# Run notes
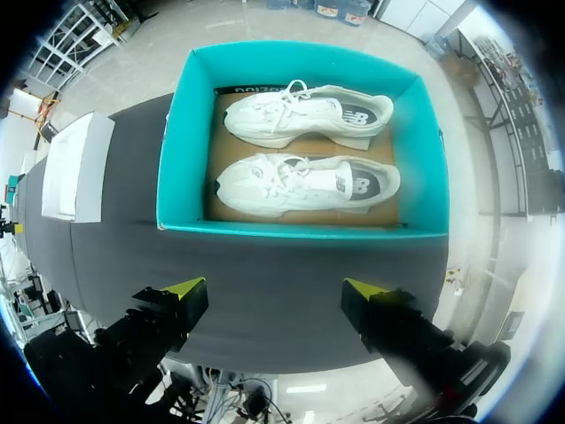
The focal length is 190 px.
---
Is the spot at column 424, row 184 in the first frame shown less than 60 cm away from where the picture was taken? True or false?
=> True
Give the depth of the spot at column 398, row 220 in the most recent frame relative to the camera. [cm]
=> Approx. 33.9 cm
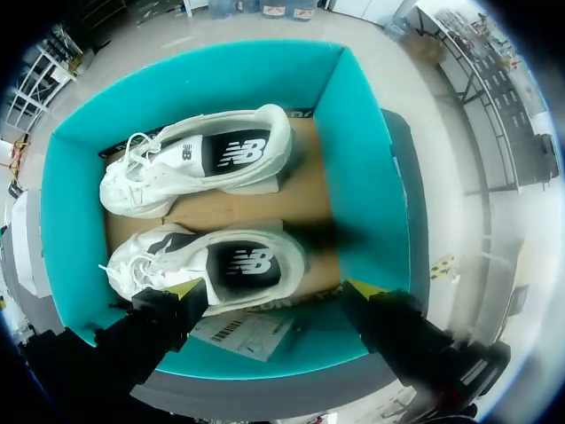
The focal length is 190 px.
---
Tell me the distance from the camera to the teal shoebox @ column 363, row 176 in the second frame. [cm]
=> Approx. 16.7 cm
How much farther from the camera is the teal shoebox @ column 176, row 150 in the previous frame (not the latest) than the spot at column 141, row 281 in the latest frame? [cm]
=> 5.1 cm
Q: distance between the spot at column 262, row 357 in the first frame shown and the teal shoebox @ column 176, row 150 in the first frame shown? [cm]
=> Approx. 46.2 cm
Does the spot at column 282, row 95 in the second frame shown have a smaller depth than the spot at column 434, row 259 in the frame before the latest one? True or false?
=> True
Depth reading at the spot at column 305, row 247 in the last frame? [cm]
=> Approx. 26.1 cm
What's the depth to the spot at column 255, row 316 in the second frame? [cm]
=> Approx. 21.9 cm
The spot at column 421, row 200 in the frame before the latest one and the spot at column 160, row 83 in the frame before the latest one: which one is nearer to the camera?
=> The spot at column 421, row 200 in the frame before the latest one
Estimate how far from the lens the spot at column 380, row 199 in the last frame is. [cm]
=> Approx. 14.5 cm
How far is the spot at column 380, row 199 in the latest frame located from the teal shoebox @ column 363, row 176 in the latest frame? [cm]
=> Approx. 3.3 cm
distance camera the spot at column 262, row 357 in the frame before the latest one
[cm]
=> Approx. 34.5 cm
